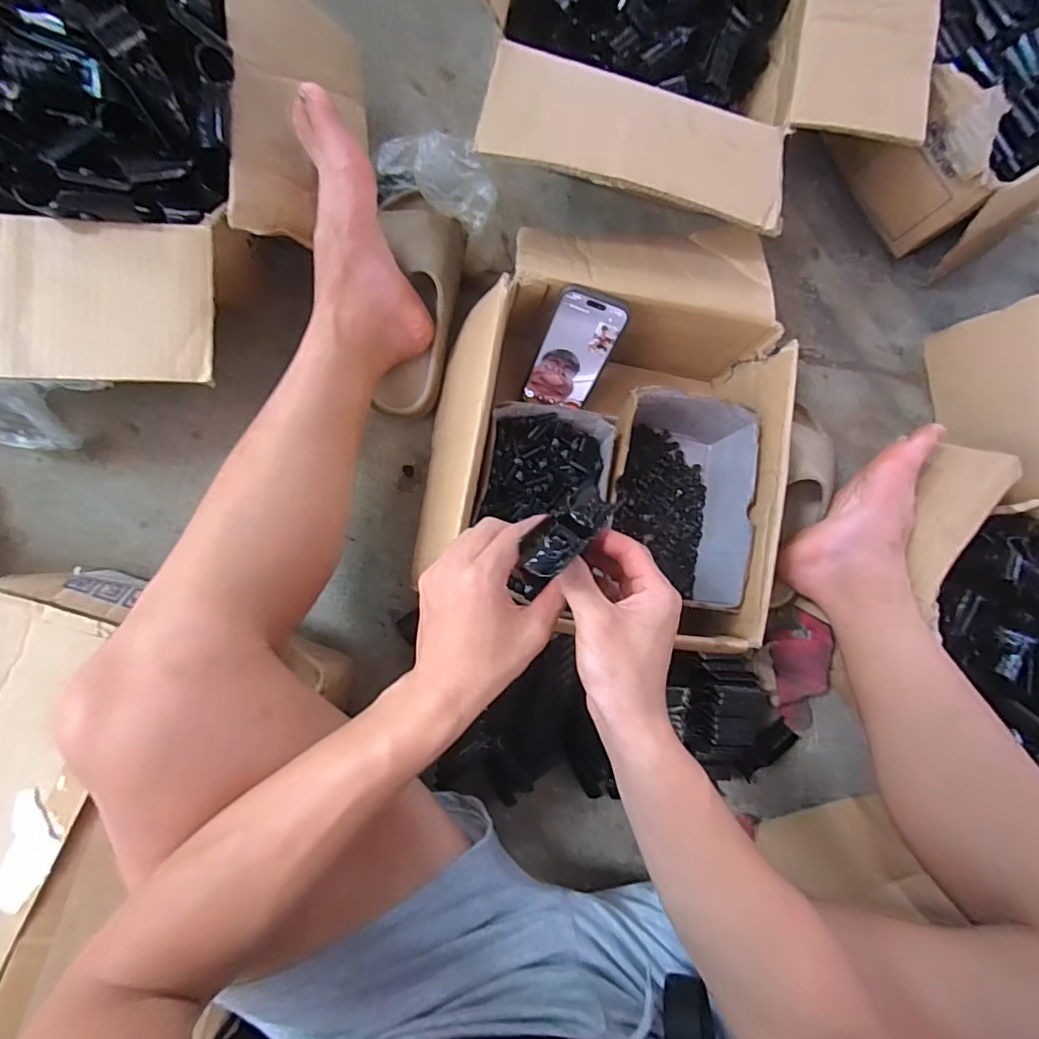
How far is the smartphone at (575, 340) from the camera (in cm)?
53.5
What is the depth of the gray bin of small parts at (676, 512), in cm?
55.8
